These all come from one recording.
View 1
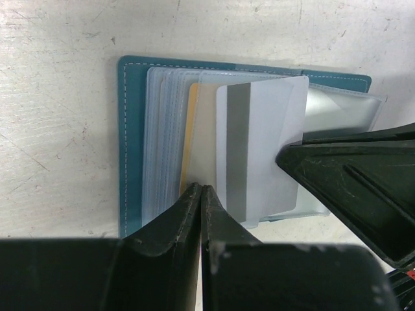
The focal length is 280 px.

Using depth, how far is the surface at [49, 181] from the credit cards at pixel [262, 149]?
around 11.2 cm
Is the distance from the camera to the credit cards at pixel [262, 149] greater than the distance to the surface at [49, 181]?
yes
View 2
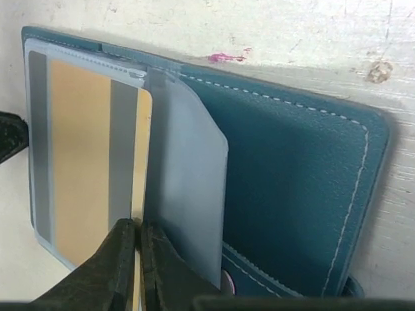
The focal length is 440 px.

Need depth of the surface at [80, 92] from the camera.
around 15.3 cm
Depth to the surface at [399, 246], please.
around 10.4 cm
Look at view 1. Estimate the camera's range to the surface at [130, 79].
around 13.0 cm
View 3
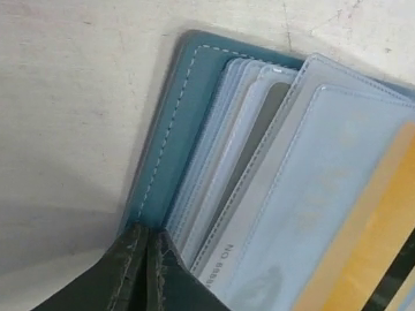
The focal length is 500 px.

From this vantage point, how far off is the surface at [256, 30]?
around 14.3 cm
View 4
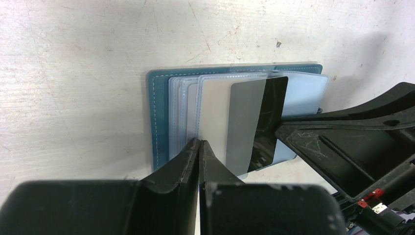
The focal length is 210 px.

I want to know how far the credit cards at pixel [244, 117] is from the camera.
around 16.3 cm
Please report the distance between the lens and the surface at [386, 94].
around 18.6 cm
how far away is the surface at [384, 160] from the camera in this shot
around 15.5 cm
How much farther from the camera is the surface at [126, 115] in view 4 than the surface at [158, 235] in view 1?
5.4 cm
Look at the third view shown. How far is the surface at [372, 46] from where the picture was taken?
around 16.8 cm
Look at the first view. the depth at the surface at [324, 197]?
around 15.4 cm
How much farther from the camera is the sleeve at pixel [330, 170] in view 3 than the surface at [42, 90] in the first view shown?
4.7 cm
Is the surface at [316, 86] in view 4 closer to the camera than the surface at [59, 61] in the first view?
no
